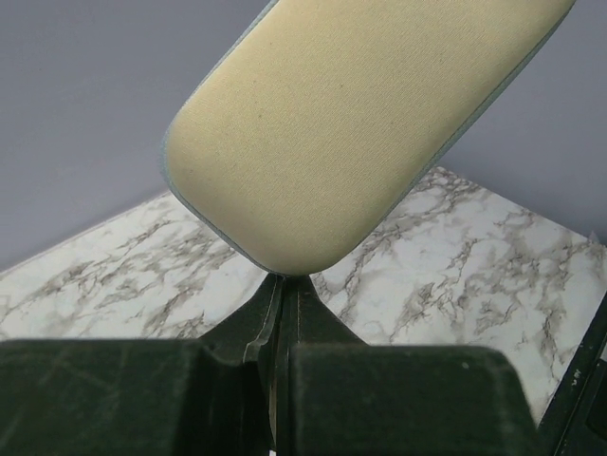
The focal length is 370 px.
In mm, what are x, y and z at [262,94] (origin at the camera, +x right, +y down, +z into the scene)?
(-12, -38, 102)

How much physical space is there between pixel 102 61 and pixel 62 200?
0.782 ft

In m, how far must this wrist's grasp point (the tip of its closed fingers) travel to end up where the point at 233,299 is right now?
0.44

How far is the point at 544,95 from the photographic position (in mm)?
650

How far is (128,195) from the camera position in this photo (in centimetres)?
70.6

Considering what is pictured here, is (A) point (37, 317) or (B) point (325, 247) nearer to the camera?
(B) point (325, 247)

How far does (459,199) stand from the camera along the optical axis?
0.75 m

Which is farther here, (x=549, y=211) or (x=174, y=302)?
(x=549, y=211)

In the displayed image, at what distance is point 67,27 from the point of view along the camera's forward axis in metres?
0.51

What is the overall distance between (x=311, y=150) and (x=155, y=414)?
8.4 centimetres

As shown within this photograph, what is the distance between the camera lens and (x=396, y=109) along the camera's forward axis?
0.11 meters

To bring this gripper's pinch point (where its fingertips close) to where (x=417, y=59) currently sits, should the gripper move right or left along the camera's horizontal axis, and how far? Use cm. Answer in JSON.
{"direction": "right", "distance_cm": 3.9}

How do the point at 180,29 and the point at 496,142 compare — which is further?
the point at 496,142

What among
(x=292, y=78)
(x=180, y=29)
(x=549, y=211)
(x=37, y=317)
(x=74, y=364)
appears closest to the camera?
(x=74, y=364)

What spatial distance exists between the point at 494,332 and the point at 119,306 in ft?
1.82

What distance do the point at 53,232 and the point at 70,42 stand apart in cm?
30.9

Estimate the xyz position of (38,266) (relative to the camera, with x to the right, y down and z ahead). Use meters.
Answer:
(-0.442, 0.056, 0.607)

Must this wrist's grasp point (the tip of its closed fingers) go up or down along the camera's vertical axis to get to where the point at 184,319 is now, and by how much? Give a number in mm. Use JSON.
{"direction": "down", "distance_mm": 109}

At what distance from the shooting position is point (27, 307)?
55.2cm

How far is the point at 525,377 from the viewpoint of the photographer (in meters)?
0.49

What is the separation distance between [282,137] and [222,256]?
1.793 ft

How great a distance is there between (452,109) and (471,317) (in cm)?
51.6

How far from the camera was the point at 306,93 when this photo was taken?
0.338 feet

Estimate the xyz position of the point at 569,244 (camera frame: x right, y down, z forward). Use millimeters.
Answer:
(477, 22, 665)

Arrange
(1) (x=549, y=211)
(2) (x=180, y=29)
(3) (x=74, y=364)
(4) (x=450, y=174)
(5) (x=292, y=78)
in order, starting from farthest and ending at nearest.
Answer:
(4) (x=450, y=174) > (1) (x=549, y=211) > (2) (x=180, y=29) > (5) (x=292, y=78) > (3) (x=74, y=364)

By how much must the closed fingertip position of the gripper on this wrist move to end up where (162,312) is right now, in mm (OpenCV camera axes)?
(-207, 99, 401)

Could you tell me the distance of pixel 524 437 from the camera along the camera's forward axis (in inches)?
1.16
